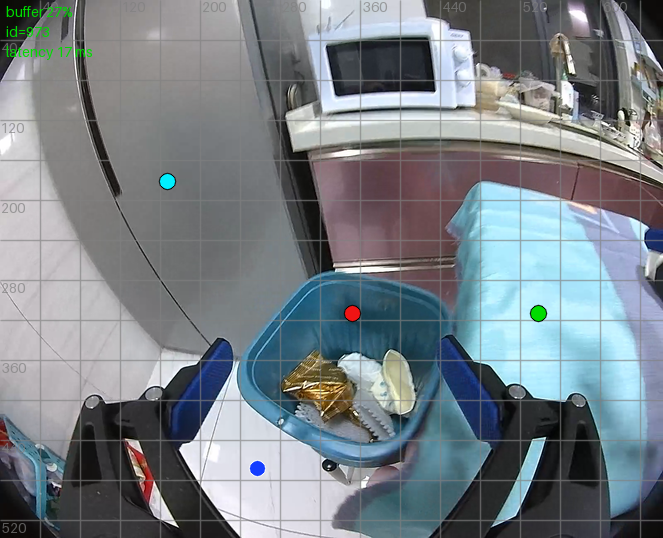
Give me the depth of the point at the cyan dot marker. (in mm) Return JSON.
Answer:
{"estimate_mm": 469}
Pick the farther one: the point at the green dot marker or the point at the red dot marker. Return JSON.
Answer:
{"estimate": "point at the red dot marker"}
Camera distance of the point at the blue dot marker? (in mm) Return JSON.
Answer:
{"estimate_mm": 636}
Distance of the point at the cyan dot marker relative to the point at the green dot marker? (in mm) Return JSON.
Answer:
{"estimate_mm": 674}
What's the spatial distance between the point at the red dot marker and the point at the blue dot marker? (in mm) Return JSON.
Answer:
{"estimate_mm": 740}
